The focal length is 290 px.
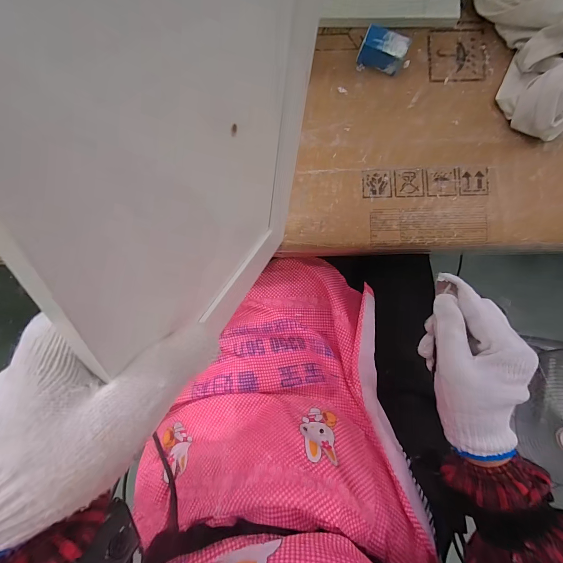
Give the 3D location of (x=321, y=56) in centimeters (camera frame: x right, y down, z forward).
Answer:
(4.5, -25.2, 32.8)

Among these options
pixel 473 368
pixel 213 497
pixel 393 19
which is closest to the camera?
pixel 473 368

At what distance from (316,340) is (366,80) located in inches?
11.90

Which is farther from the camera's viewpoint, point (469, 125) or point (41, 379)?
point (469, 125)

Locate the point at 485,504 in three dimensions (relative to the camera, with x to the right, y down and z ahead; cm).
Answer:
(16.4, 17.9, 23.5)

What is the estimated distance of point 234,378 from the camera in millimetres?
350

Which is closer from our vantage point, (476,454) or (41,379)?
(41,379)

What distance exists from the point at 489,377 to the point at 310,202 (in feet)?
0.754

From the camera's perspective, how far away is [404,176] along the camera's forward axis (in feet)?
1.072

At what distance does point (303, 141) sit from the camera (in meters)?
0.328

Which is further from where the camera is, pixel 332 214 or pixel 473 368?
pixel 332 214

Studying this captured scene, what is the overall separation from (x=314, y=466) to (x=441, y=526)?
7.06 inches

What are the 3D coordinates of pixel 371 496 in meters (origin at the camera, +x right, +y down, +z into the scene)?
(0.084, 0.201, 0.273)

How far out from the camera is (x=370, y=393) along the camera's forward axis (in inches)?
12.48

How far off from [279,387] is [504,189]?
33.7 centimetres

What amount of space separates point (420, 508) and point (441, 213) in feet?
0.995

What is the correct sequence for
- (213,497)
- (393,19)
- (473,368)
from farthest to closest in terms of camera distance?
(393,19) → (213,497) → (473,368)

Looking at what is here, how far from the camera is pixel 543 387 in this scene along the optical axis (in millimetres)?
1005

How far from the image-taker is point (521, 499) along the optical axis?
0.722 ft

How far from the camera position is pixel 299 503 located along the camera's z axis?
238 mm

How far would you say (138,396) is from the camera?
12.1 centimetres

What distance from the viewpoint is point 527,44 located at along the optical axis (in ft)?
1.000

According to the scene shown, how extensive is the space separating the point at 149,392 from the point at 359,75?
37.5 cm
